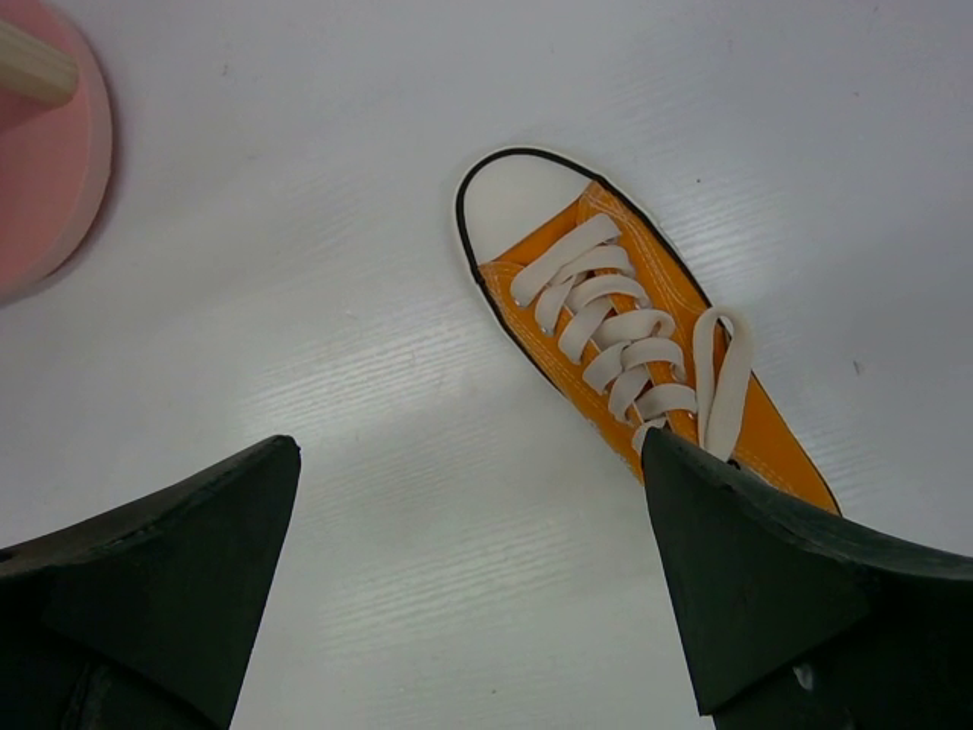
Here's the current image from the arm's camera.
Determine the axial distance between the fingertips and the wooden post at column 31, row 61. (in centimeters) Just the number.

22.5

Determine the axial distance between the fingertips and the shoe at column 639, row 365. (in centimeters) Just the number.

7.3

Looking at this frame, should the TCP go left to align with the shoe at column 639, row 365? (yes/no)

no

